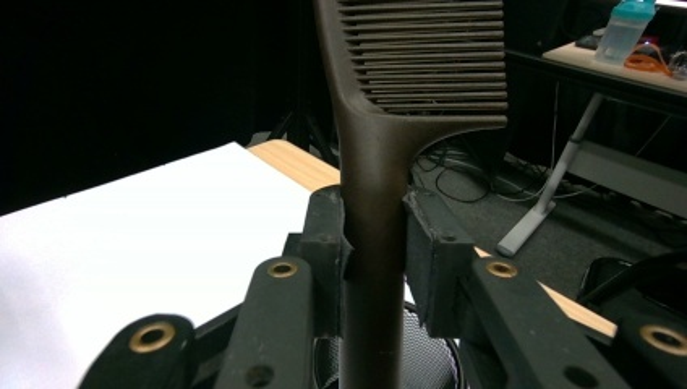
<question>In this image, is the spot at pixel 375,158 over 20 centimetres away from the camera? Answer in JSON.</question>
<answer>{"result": false}</answer>
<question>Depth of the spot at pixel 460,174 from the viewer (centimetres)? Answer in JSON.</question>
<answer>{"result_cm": 192}</answer>
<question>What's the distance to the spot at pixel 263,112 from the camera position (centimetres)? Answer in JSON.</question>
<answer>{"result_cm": 154}</answer>
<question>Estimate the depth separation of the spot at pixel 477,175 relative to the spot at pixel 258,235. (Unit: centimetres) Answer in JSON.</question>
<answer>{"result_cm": 151}</answer>
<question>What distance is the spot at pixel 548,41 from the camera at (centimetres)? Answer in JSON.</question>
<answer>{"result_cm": 140}</answer>
